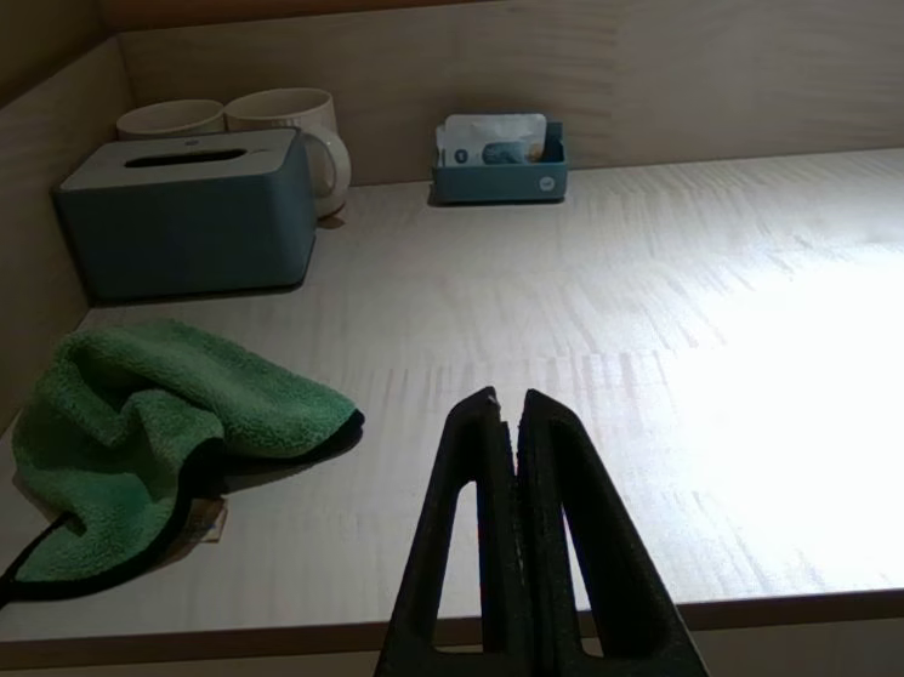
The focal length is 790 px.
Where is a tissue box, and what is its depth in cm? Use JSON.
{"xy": [186, 208], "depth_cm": 53.6}
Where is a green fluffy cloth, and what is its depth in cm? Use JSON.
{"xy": [159, 398], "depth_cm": 38.6}
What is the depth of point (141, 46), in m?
0.67
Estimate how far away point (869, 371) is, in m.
0.46
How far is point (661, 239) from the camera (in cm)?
61.3
